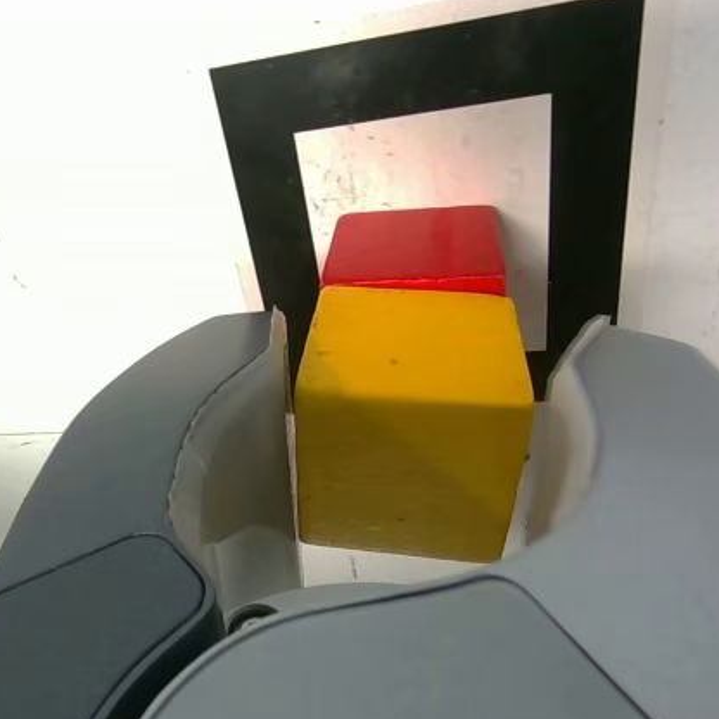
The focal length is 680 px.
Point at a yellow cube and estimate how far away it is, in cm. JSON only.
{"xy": [413, 417], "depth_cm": 11.4}
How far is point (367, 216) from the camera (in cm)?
17.5
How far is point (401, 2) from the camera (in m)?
0.149
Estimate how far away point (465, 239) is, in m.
0.157
